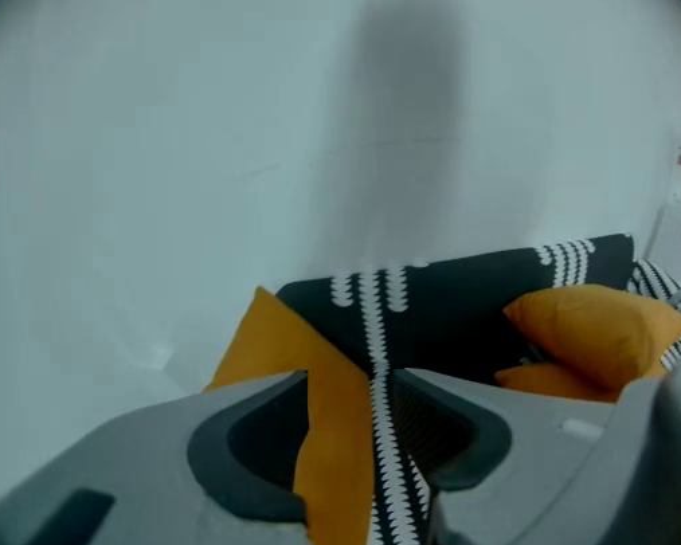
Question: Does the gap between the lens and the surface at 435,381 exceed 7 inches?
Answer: No

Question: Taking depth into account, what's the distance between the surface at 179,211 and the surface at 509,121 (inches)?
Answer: 32

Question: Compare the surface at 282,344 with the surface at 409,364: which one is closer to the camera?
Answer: surface at 282,344

